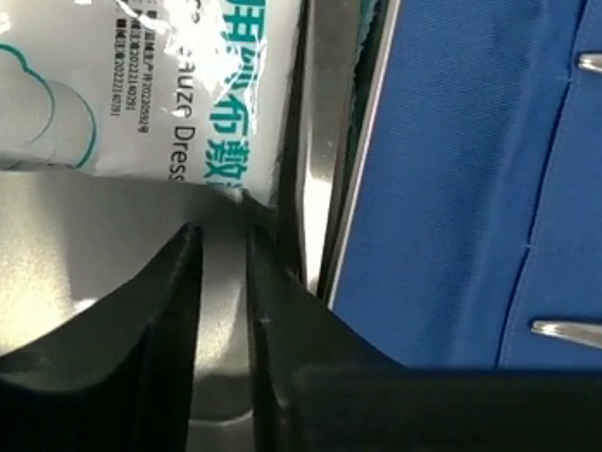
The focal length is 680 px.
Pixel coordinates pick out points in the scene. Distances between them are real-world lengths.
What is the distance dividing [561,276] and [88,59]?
0.125 metres

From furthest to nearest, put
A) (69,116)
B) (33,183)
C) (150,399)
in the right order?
1. (33,183)
2. (69,116)
3. (150,399)

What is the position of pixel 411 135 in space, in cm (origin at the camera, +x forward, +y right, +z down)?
(15.5, 2.5, -2.1)

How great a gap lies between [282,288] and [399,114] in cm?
6.3

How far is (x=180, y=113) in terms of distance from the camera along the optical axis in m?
0.122

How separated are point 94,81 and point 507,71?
3.63 inches

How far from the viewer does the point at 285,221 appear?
0.154m

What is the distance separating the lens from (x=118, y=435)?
63 mm

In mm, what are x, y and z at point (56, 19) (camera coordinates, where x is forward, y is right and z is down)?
(108, -41, -34)

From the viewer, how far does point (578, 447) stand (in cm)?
3.4

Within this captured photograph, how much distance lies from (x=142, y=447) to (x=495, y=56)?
11.6cm

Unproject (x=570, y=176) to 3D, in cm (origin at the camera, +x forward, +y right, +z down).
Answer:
(16.5, 6.4, -1.2)

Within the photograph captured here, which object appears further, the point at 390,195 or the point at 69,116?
the point at 390,195

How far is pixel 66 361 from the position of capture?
0.075 meters

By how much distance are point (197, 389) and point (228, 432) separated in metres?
0.013

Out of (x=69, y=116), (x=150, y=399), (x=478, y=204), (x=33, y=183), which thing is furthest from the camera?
(x=478, y=204)

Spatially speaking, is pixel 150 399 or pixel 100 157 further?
pixel 100 157

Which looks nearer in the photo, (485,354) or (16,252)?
(16,252)

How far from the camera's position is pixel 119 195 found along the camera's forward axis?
147 millimetres

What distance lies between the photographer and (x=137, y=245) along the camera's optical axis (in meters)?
0.152

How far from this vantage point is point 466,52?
0.493ft

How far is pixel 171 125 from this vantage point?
0.402 feet

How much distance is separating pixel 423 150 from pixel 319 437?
0.129 m
